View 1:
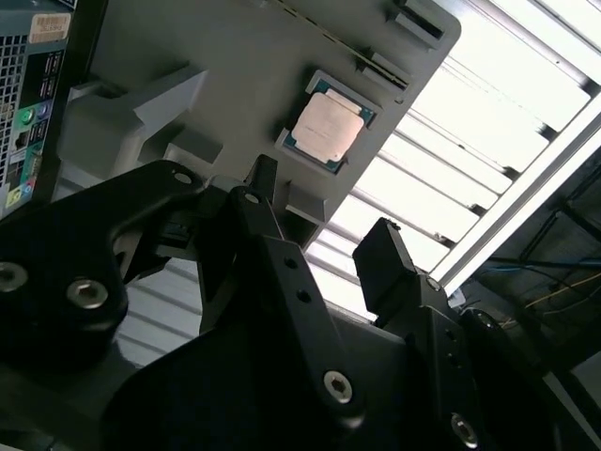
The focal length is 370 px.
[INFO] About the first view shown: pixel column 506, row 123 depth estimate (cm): 28.8
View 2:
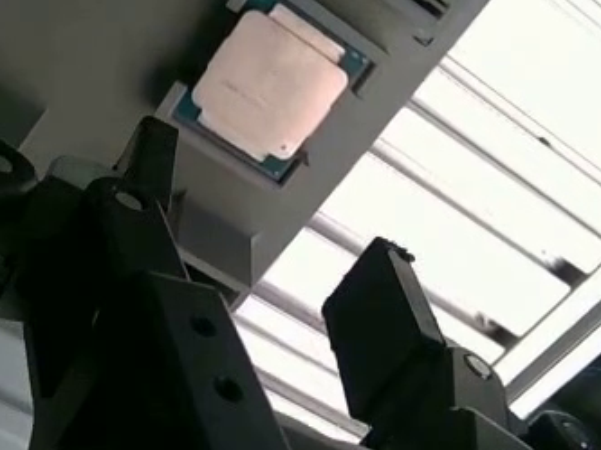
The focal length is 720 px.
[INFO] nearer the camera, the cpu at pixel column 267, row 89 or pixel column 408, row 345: pixel column 408, row 345
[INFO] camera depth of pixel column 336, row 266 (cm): 30.6
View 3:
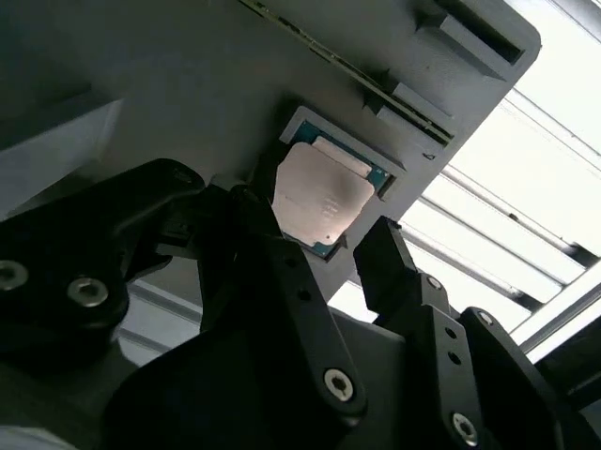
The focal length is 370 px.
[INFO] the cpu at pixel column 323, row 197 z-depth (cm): 16.9
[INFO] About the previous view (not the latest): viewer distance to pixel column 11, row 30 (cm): 24.2
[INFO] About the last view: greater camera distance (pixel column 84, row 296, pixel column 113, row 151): pixel column 113, row 151
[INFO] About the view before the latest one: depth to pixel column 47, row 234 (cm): 10.4
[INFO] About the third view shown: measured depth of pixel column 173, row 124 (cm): 16.8
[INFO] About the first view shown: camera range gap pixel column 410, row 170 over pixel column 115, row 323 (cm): 24.8
